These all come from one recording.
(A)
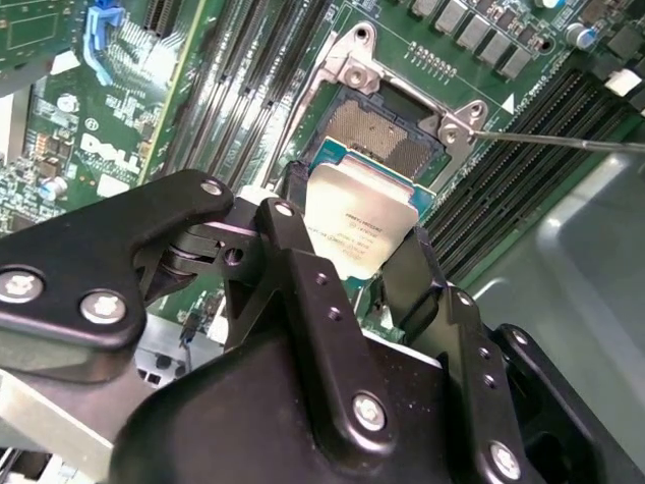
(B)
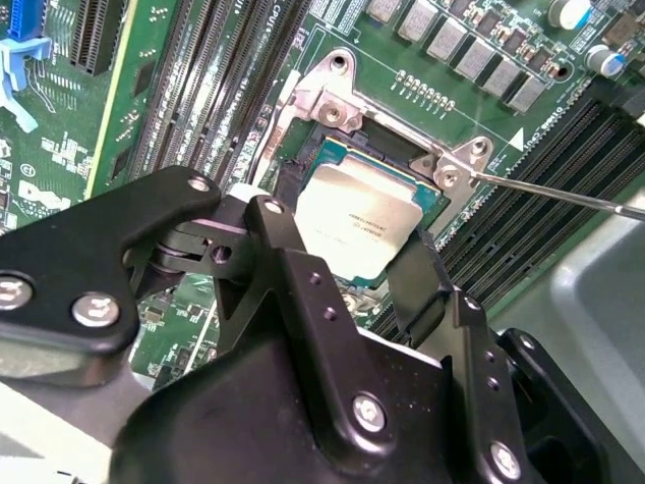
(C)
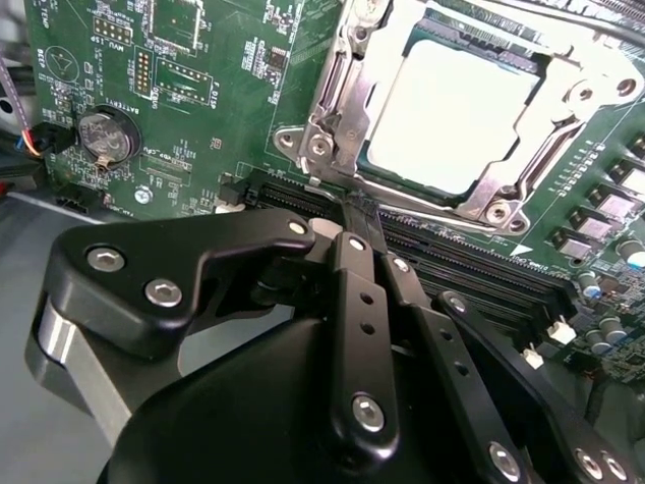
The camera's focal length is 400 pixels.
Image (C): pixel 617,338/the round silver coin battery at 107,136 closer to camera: The round silver coin battery at 107,136
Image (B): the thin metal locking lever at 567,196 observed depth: 10.8 cm
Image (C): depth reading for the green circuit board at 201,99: 14.3 cm
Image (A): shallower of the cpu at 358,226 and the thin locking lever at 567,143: The thin locking lever
